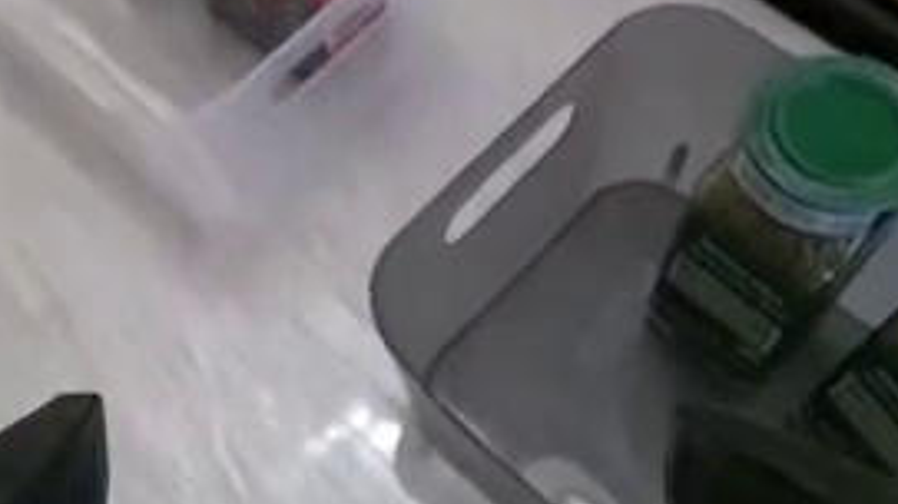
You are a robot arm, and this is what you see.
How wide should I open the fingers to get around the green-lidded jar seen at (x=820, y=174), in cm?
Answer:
Maybe 4.2cm.
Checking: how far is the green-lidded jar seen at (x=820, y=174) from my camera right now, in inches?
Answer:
9.8in, roughly.
